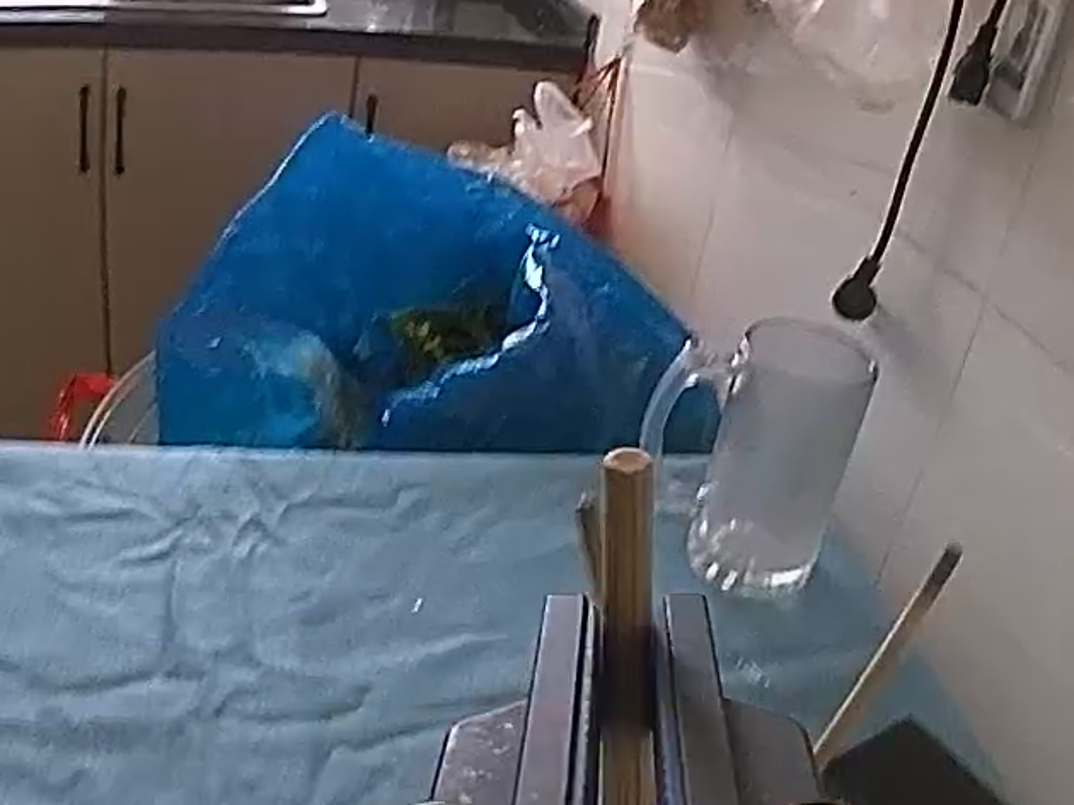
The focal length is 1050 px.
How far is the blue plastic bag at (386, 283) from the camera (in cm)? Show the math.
Physical span ≈ 38.8 cm
Edge pixels: (196, 278), (648, 292)
Apparent span = √((648 − 196)² + (292 − 278)²) = 452 px
Distance = focal length × physical span / apparent span = 1050 × 38.8 / 452 = 90.1 cm
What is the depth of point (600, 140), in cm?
145.4
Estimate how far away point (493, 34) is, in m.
1.501
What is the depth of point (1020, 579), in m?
0.673
